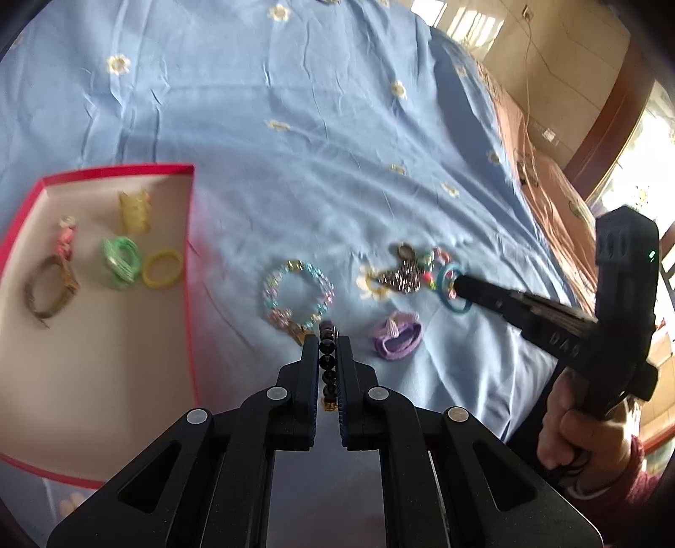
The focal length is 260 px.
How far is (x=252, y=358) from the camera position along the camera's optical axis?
0.169m

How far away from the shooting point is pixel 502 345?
0.231m

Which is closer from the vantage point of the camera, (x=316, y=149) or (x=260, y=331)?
(x=260, y=331)

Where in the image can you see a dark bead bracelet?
(327, 356)

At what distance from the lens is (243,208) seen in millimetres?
259

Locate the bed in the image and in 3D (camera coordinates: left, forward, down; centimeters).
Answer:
(295, 105), at (5.6, 40.1, -31.6)

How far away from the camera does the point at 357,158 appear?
14.47 inches

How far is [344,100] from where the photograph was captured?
44.5 centimetres

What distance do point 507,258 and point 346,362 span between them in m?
0.415

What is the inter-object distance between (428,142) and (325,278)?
1.694 feet

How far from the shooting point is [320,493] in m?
0.122

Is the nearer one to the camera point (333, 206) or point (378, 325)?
point (378, 325)

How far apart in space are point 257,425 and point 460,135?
76.5 centimetres

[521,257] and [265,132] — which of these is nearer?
[265,132]

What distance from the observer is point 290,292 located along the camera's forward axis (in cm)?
21.2

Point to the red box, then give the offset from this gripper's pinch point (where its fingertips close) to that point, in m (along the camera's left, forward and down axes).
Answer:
(158, 337), offset (0.118, 0.023, 0.008)

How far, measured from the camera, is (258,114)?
376 mm

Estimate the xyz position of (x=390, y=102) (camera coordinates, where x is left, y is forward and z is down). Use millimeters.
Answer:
(-151, 490, -404)

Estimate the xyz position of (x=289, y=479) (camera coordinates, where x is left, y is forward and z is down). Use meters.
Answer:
(0.022, 0.124, 0.125)

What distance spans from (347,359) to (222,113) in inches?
16.99
